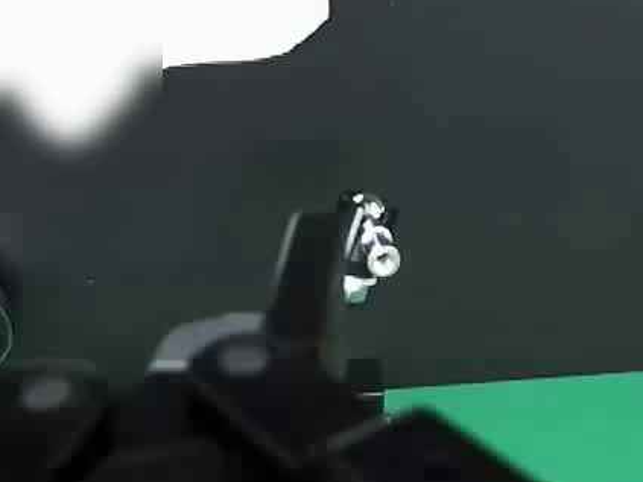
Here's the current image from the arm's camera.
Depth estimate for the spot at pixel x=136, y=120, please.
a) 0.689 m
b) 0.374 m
a

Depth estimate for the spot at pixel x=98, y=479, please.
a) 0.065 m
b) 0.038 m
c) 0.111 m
c

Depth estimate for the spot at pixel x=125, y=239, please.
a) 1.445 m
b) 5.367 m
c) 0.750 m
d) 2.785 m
c

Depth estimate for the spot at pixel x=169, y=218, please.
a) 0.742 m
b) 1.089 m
a

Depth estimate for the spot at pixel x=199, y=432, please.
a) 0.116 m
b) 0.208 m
a

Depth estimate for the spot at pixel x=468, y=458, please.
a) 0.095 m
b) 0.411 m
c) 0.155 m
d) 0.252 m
a

